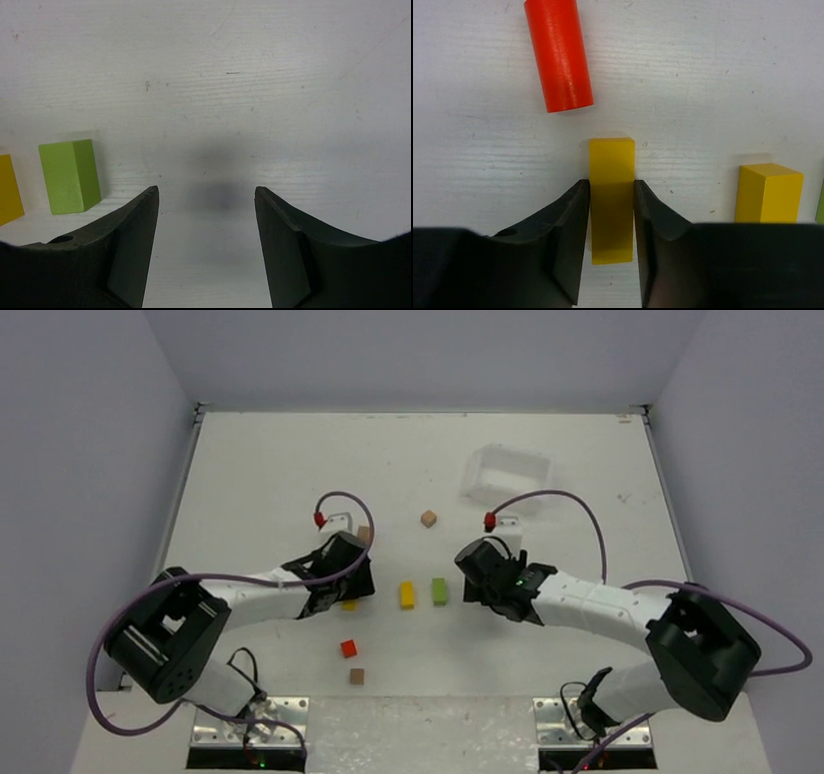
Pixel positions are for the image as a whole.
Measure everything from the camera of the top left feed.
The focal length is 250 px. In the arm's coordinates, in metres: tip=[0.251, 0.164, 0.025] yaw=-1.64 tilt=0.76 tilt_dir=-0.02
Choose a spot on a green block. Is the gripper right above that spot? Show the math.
Green block: pixel (69, 176)
Going straight down, the gripper lands at: (211, 175)
Gap right in the image: about -0.093 m
Gap up in the image: about 0.003 m
Image right, in the arm's axes = (cos(yaw), sin(yaw)) = (cos(-1.64), sin(-1.64)) = (-0.069, -0.998)
Image up, in the arm's axes = (-sin(yaw), cos(yaw)) = (0.998, -0.069)
Move = gap right * image right + gap up * image up = -0.093 * (-0.069, -0.998) + 0.003 * (0.998, -0.069) = (0.009, 0.093) m
New position = tip + move = (0.251, 0.164) + (0.009, 0.093) = (0.260, 0.257) m
Distance to move = sqrt(0.009^2 + 0.093^2) = 0.093 m
Lined up (within 0.02 m)? 0.093 >= 0.02, so no
